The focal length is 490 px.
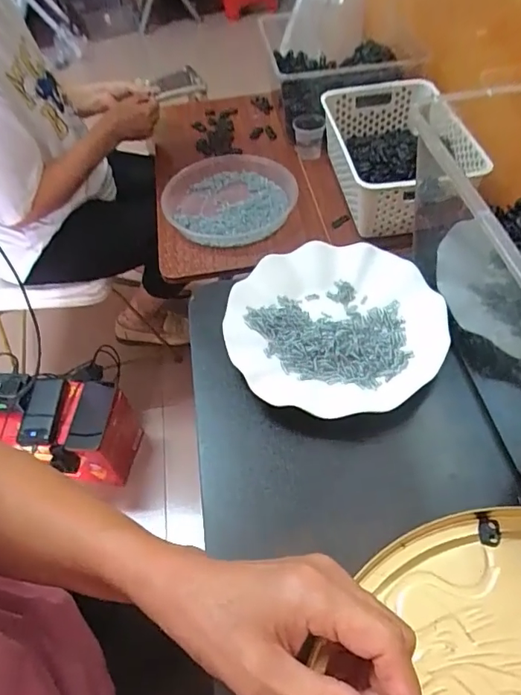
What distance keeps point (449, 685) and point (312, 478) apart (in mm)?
154

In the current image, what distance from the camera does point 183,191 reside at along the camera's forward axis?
96.8 centimetres

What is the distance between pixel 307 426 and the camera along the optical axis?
38.2cm

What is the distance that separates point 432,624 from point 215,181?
0.876 meters

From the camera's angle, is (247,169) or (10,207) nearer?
(10,207)

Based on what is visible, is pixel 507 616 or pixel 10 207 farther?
pixel 10 207

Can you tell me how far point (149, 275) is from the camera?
1.149 m

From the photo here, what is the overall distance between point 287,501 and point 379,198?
547 millimetres

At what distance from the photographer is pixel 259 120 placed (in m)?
1.208

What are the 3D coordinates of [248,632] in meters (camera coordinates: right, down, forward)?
(-0.006, 0.134, 0.231)

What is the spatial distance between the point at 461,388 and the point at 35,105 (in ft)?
2.958

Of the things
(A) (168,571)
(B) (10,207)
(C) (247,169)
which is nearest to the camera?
(A) (168,571)

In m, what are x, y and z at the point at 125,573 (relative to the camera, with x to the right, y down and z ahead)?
(-0.077, 0.128, 0.281)

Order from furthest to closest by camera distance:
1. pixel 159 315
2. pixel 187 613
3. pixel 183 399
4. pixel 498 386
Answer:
pixel 183 399
pixel 159 315
pixel 498 386
pixel 187 613

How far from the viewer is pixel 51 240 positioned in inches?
41.47

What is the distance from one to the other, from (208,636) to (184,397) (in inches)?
48.49

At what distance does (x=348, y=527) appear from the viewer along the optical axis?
0.380 m

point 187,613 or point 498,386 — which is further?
point 498,386

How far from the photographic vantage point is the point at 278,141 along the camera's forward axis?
1.090 meters

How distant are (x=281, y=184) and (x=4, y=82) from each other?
506 millimetres

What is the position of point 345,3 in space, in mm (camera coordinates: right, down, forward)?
(216, -874, 1255)

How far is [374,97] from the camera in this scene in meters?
0.978

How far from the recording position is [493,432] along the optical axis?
0.379m
